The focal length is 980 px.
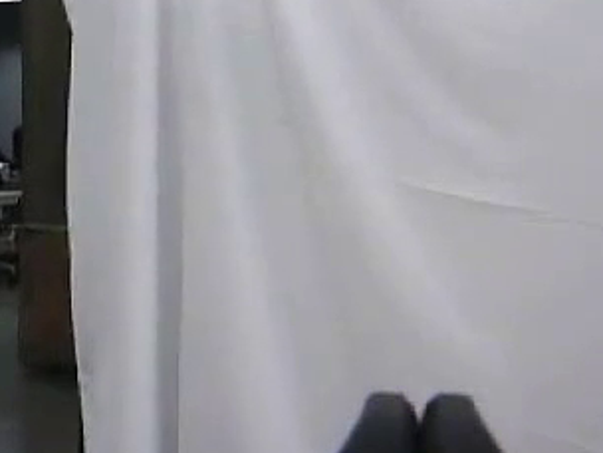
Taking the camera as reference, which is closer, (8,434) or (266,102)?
(266,102)

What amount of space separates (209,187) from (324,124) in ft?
0.446

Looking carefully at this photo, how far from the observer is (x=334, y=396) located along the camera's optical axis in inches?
36.09

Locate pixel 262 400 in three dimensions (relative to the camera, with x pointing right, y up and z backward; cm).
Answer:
(-3.6, -16.5, -93.9)

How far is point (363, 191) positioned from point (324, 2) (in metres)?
0.172

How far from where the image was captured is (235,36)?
2.996 feet

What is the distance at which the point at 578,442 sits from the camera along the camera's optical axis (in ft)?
2.754

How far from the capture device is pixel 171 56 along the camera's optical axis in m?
0.944

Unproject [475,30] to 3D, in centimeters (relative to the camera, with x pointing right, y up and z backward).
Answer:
(15.1, 17.0, -84.1)

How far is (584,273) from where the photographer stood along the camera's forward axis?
0.828 m

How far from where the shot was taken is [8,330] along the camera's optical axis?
5.300m

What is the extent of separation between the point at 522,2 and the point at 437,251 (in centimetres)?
23.0

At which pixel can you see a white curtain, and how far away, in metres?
[556,78], 0.824 metres

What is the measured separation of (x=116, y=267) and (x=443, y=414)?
34.84 inches

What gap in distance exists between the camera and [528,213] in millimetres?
842

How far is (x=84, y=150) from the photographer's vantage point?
984 millimetres

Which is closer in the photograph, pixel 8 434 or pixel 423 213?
pixel 423 213
